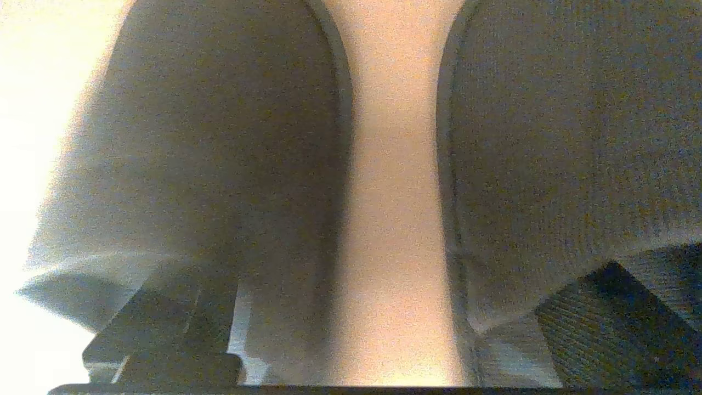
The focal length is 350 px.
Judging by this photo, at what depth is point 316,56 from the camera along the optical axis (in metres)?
0.109

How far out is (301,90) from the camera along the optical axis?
0.109 meters
